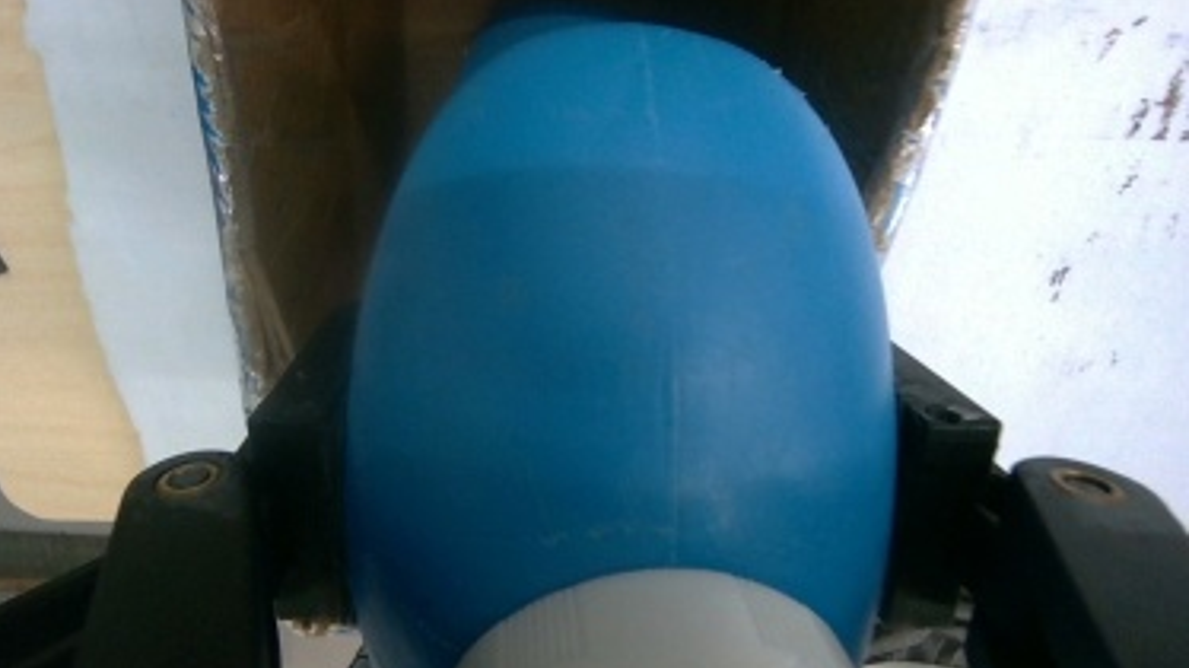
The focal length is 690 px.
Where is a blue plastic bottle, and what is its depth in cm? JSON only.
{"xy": [624, 389], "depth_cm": 6.5}
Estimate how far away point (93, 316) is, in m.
0.298
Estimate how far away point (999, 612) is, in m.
0.069
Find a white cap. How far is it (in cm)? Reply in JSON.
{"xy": [662, 625], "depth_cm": 5.5}
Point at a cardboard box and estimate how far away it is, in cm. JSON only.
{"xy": [338, 4], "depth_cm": 15.0}
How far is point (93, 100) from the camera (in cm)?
25.7
